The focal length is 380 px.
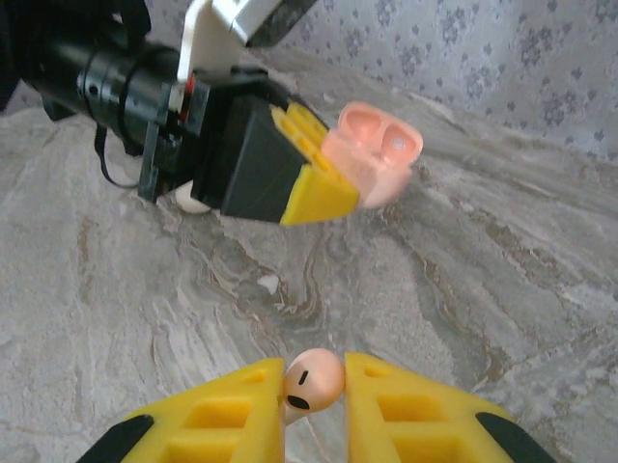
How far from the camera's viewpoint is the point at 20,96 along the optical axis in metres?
0.613

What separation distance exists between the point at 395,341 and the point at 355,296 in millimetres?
53

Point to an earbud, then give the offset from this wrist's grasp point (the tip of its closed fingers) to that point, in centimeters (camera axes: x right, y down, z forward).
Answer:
[311, 379], offset (-0.1, -0.1, -0.5)

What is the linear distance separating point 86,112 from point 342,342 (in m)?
0.240

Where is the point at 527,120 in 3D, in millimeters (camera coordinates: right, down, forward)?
(311, -160, 535)

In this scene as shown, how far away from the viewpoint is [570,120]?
49.9 cm

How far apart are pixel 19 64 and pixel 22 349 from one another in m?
0.233

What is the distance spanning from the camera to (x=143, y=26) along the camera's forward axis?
19.7cm

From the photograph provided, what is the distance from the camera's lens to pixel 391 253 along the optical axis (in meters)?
0.373

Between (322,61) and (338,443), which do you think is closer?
(338,443)

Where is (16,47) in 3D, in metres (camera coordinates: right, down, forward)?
(-0.147, -0.093, 0.188)

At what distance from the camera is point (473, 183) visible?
0.446m

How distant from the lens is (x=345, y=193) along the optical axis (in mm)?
191

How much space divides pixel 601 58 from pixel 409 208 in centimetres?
29.8

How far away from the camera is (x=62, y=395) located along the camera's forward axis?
0.281 m

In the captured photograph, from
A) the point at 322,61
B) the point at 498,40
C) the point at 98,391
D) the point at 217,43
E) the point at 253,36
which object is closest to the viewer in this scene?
the point at 253,36

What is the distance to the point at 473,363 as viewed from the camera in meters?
0.295

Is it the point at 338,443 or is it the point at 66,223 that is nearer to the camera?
the point at 338,443
